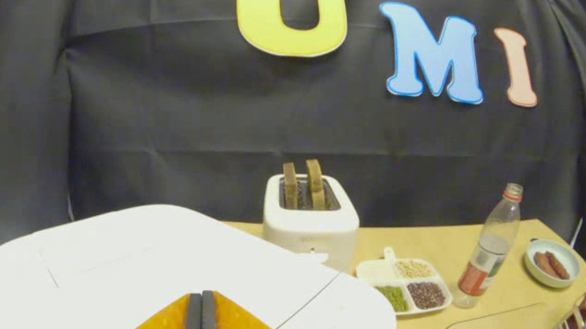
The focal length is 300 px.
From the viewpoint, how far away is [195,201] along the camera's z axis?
30.34 inches

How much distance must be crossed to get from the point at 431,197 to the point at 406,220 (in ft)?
0.359

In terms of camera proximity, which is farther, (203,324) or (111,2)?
(111,2)

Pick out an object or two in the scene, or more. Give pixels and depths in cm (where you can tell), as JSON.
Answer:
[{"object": "plastic bottle", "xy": [491, 246]}, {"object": "white toaster", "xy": [308, 220], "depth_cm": 38.7}, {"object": "white rice cooker", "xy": [163, 284]}]

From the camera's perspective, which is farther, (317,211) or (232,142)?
(232,142)

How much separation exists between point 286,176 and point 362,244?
28.4 centimetres

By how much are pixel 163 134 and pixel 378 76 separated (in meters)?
0.600

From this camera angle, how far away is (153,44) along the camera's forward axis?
67.2 cm

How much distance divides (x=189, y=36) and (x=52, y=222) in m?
0.752

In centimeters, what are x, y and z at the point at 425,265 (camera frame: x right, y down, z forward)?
(27.5, 21.3, 51.0)

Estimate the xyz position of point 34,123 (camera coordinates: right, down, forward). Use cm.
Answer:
(-69.4, -13.8, 57.2)

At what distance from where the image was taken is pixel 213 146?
2.416 ft

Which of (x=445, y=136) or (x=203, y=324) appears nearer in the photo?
(x=203, y=324)

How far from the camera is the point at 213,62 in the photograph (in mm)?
694

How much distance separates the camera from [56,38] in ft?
1.967

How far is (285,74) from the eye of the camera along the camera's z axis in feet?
2.346

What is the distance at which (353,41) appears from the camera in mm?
708

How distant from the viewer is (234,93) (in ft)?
2.341
